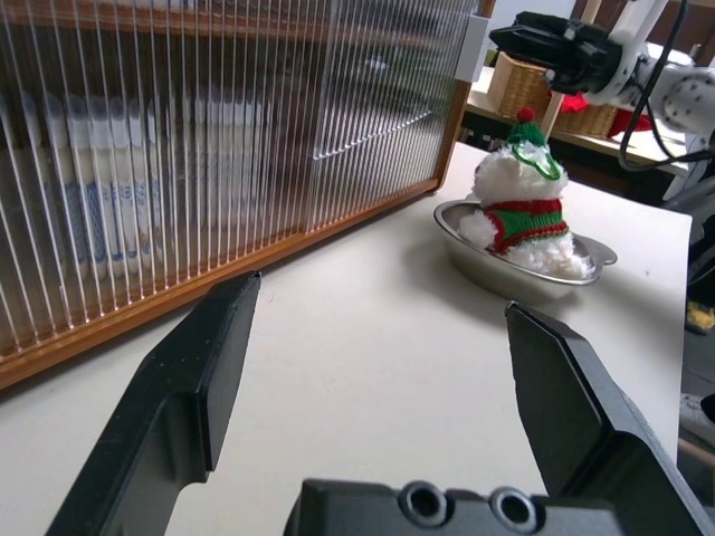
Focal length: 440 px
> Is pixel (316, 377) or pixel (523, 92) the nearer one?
Pixel (316, 377)
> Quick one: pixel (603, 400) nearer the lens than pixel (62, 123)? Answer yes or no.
Yes
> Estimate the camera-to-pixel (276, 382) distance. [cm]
24.6cm
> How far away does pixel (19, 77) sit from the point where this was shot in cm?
16.2cm
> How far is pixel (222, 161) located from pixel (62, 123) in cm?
8.7cm
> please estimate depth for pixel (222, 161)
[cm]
25.5cm
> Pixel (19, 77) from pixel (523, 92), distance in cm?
109.6cm
